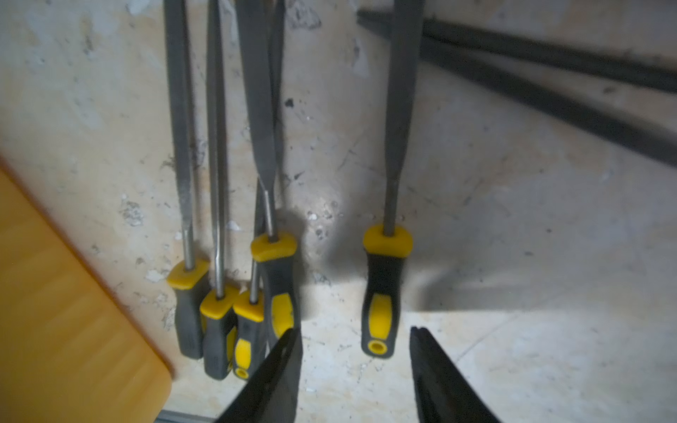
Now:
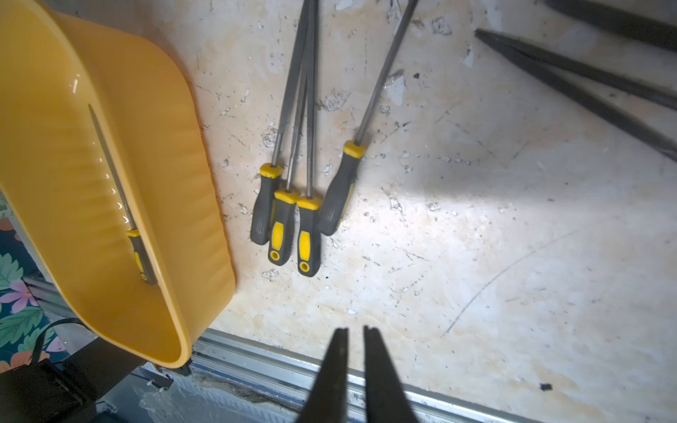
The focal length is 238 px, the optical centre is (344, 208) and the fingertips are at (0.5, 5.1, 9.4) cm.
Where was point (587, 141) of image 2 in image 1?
[574, 168]
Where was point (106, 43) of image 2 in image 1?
out of view
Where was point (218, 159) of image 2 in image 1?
[84, 246]
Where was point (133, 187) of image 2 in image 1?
out of view
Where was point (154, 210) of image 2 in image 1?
out of view
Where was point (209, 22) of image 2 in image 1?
out of view
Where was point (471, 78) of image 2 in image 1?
[372, 94]
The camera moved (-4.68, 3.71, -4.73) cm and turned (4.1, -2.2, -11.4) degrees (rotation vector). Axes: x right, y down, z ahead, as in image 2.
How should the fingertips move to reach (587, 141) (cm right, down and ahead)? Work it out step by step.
In image 1: (574, 168)
Lens distortion: small
Without the rotation = (574, 168) rotated by (-4.1, 2.2, 11.4) degrees = (594, 233)
Disparity in y = 233 - 141 = 92 px
Pixels from centre = 233 - 208 = 25 px
Depth = (focal length * move down - pixels from centre * move ahead) / disparity = (238 * 3.71 - 25 * (-4.73)) / 92 = (882.98 - (-118.25)) / 92 = 1001.23 / 92 = 10.9 cm
Right of the camera: about 11.2 cm
Down from the camera: about -2.8 cm
From the fingertips = (right, down, depth) - fingertips = (11.2, -2.8, 10.9) - (0.5, 5.1, 9.4) = (10.7, -7.9, 1.5) cm
Would the fingertips close on that exact spot? no
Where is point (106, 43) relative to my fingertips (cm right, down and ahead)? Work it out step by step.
In image 1: out of view, so can't triangulate
Depth: about 12.2 cm
Right of the camera: about -12.3 cm
Down from the camera: about -7.9 cm
From the fingertips = (right, down, depth) - fingertips = (-12.3, -7.9, 12.2) - (0.5, 5.1, 9.4) = (-12.8, -13.0, 2.8) cm
Would the fingertips close on that exact spot? no
